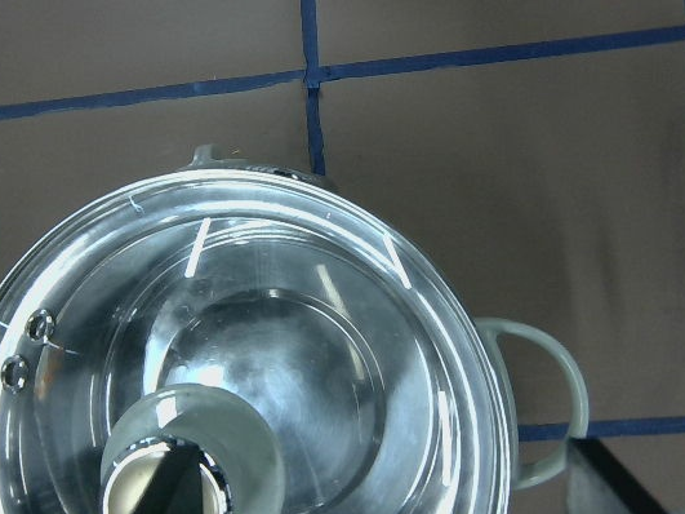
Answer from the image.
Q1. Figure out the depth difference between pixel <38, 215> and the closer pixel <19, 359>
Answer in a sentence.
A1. The depth offset of pixel <38, 215> relative to pixel <19, 359> is 13.5 centimeters.

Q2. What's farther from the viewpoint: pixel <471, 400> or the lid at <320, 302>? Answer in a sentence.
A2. From the camera's viewpoint, the farther of pixel <471, 400> and the lid at <320, 302> is the lid at <320, 302>.

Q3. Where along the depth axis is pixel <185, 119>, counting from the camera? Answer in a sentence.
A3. From where the picture was taken, pixel <185, 119> is about 39.7 centimeters away.

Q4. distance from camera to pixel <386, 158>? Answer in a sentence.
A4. The depth at pixel <386, 158> is 38.1 centimeters.

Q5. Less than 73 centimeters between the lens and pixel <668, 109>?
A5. yes

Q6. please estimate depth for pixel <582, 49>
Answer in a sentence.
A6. Looking through the camera, pixel <582, 49> is about 36.9 centimeters away.

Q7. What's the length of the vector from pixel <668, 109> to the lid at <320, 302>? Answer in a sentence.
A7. The Euclidean distance from pixel <668, 109> to the lid at <320, 302> measures 24.4 centimeters.

